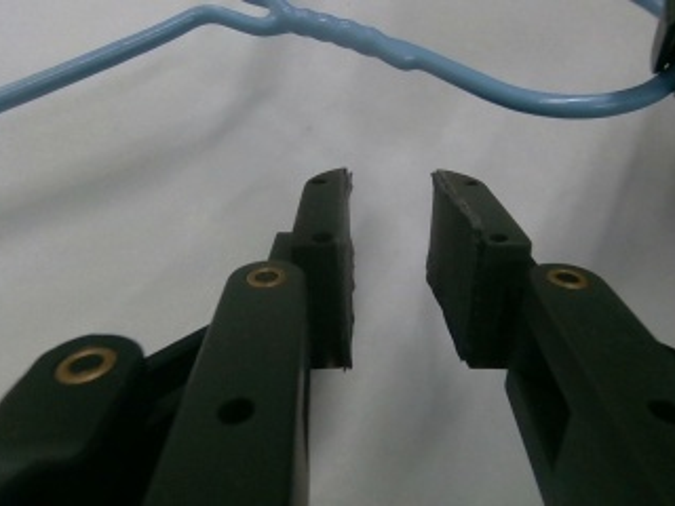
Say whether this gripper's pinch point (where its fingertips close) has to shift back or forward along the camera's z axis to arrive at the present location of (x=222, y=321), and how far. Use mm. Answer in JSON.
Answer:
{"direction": "back", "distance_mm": 38}

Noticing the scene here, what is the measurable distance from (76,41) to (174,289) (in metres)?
0.09

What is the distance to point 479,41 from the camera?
7.05 inches

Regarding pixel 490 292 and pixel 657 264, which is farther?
pixel 657 264

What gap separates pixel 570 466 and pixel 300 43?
151 mm

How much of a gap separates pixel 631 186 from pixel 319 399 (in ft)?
0.44

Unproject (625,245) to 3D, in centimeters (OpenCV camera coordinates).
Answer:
(9.6, -0.2, 14.6)

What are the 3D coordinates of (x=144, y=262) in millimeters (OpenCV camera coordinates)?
(-48, 2, 118)

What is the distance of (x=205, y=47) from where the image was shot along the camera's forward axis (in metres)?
0.15

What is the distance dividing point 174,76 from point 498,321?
12.2cm

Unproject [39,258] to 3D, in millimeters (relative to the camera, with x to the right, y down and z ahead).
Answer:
(-72, 1, 114)

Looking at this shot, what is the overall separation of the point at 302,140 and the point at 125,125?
0.05 m

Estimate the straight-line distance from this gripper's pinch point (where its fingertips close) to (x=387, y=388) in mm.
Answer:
39

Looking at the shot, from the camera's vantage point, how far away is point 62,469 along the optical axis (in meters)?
0.05

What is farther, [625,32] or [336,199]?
[625,32]

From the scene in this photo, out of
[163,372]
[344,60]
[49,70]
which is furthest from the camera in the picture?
[344,60]

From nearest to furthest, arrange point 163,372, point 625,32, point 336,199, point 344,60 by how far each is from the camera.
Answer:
point 163,372 → point 336,199 → point 344,60 → point 625,32

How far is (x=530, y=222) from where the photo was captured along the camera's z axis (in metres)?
0.14

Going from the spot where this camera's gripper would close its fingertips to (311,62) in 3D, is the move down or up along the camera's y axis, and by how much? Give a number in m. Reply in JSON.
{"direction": "up", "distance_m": 0.061}

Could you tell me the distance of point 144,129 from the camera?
0.443ft

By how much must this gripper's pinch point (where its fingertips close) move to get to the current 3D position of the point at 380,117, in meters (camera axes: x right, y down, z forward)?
(0.003, -0.041, 0.045)

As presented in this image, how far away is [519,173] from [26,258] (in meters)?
0.14

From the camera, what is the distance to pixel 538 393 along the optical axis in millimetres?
74

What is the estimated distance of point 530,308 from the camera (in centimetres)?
7.4

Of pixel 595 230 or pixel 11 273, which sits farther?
pixel 595 230

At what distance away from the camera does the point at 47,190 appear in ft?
0.40

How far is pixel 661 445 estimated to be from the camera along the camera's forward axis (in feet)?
0.15
